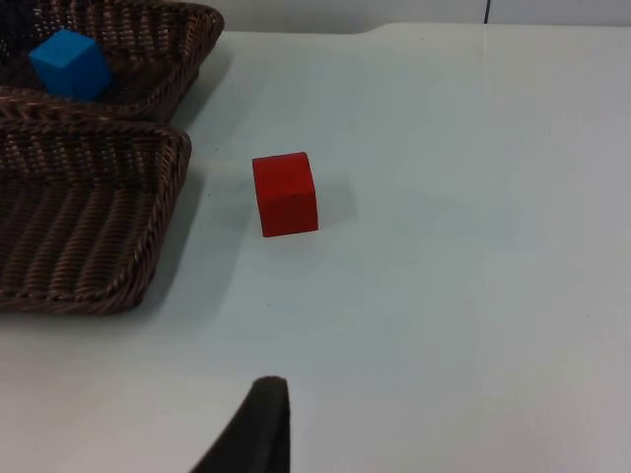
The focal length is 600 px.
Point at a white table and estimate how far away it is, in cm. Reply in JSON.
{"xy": [473, 197], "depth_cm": 53.3}
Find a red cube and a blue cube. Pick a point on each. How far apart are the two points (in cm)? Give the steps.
Red cube: at (284, 193), depth ≈ 47.8 cm
Blue cube: at (69, 64), depth ≈ 59.1 cm
Offset across the image ≈ 25.4 cm
Depth offset = 59.1 − 47.8 = 11.3 cm
Straight-line distance = √(offset across the image² + depth offset²) = √(25.4² + 11.3²) = 27.8 cm
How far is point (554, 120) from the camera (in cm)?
59.5
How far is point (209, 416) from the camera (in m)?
0.413
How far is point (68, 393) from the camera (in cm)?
43.1
